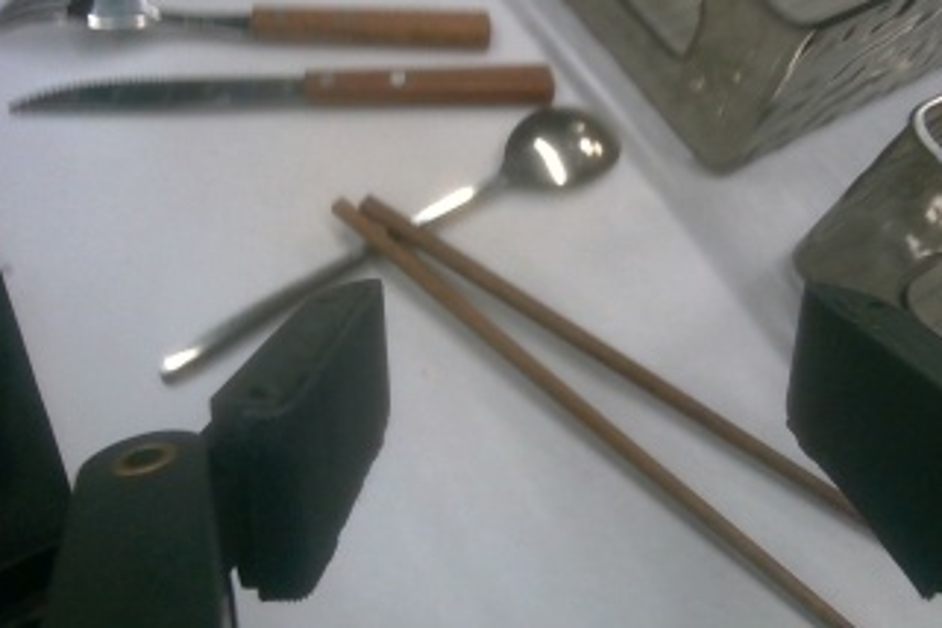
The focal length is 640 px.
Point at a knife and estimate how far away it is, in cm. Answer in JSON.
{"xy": [482, 83], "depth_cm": 25.3}
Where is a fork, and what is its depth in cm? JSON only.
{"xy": [83, 1], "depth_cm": 24.8}
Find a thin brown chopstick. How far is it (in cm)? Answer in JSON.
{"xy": [377, 209], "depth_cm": 22.2}
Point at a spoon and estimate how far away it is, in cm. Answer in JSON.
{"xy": [564, 148], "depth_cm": 25.2}
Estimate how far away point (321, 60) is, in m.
0.263
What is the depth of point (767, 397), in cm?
21.4
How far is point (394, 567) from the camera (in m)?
0.181
